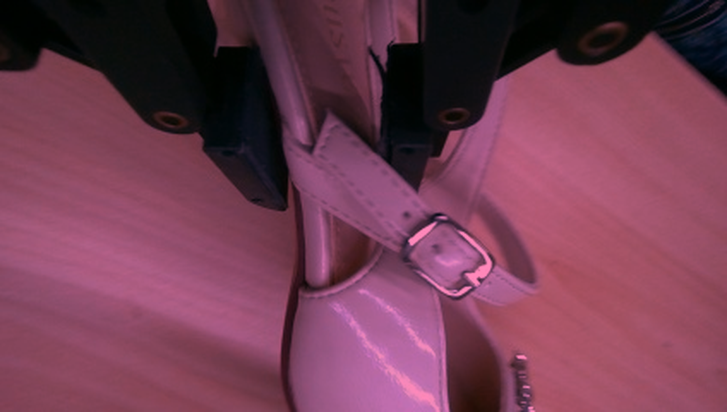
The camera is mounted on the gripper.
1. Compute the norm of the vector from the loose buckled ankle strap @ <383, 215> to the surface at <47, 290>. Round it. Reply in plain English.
It comes to 6in.
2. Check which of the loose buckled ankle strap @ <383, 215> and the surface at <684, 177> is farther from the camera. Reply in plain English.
The surface at <684, 177>, I'd say.
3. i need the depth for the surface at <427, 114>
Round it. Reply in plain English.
About 3in.
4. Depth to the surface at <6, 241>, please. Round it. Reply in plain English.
Looks like 5in.
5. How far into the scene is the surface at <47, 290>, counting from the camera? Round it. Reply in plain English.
I'd estimate 6in.
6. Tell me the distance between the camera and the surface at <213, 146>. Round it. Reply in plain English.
3in or so.
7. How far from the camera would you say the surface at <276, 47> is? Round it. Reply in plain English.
The surface at <276, 47> sits about 3in away.
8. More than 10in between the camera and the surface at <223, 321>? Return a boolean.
False
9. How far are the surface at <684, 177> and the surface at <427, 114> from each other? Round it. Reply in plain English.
I get 9in.
